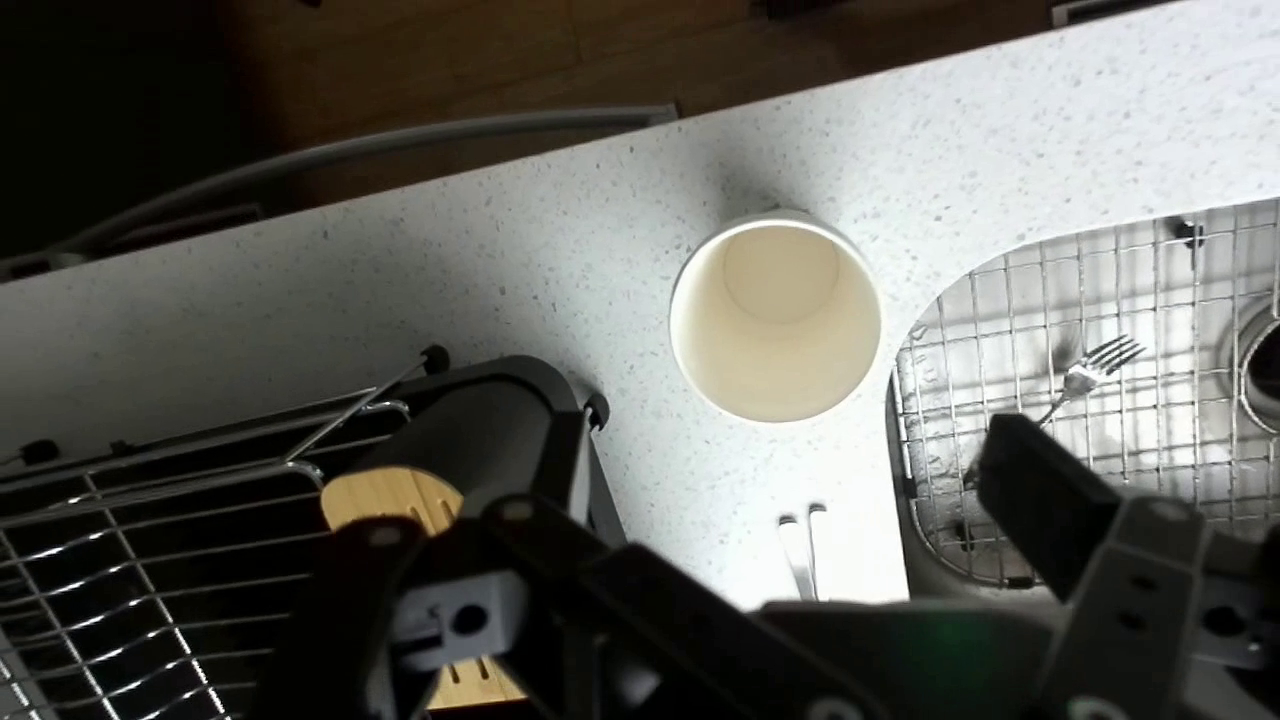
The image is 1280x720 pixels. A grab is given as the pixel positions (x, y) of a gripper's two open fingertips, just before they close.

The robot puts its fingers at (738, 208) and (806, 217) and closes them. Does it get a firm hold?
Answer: No

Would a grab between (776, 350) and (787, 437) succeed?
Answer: Yes

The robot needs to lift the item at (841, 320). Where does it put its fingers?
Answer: [[781, 263], [910, 229]]

